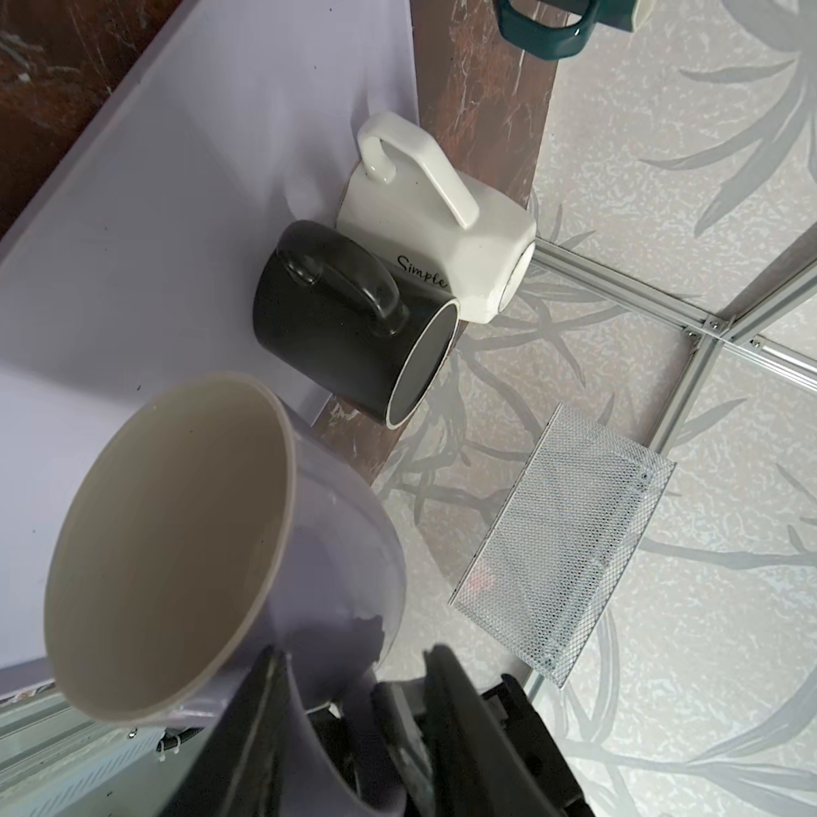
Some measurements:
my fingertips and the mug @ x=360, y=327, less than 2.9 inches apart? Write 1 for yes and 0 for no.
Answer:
0
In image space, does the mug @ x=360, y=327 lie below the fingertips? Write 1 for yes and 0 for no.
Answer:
0
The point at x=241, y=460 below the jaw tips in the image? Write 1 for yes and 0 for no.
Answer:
0
